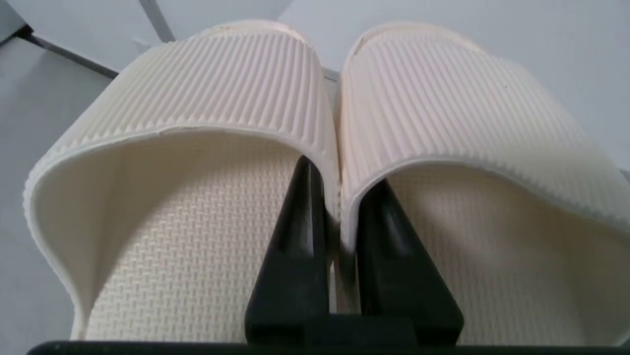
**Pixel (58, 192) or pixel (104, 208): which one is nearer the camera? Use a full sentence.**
In the depth comparison of pixel (58, 192) and pixel (104, 208), the closer one is pixel (58, 192).

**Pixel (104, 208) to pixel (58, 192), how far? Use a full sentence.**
The segment joining pixel (104, 208) and pixel (58, 192) has a length of 3.2 centimetres.

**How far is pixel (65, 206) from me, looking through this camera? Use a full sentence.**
From the viewpoint of this photo, pixel (65, 206) is 17.7 centimetres away.

